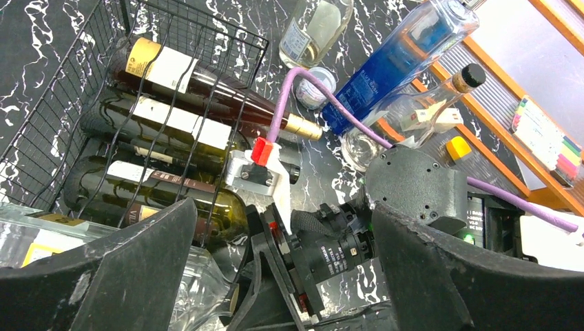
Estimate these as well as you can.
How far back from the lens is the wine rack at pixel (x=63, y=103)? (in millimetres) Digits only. 418
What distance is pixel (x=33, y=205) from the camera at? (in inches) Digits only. 14.5
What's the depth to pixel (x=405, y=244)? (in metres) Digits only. 0.107
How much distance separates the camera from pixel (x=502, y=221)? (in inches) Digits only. 9.5
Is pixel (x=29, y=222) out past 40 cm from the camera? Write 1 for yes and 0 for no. 0
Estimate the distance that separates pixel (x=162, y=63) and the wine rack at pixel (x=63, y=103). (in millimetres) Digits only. 159
